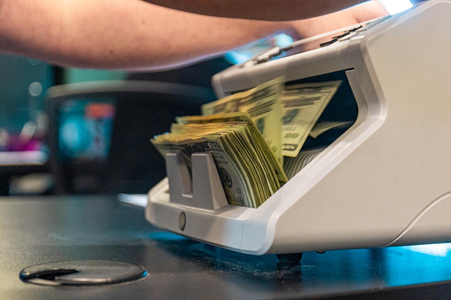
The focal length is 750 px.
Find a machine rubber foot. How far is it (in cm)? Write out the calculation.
Location: (289, 257)
Opposite edges: (277, 258), (301, 257)
Span in pixels = √((301 − 277)² + (258 − 257)²) = 24 px
Physical span ≈ 2.1 cm
Distance from the camera = focal length × physical span / span in pixels = 750 × 2.1 / 24 = 65.6 cm
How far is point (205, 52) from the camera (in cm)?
88.4
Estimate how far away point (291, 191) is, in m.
0.61
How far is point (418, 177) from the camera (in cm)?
63.4
